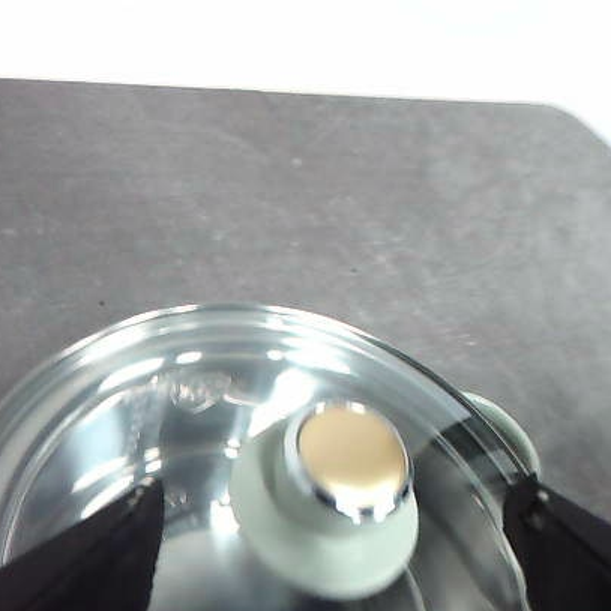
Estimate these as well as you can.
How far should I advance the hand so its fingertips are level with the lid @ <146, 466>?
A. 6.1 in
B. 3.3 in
A
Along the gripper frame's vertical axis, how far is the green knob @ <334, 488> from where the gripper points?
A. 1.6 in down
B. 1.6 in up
A
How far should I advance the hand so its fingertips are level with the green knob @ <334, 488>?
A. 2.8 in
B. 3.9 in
A
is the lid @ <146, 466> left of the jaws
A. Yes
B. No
A
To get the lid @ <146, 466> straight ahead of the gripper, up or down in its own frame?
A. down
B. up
A
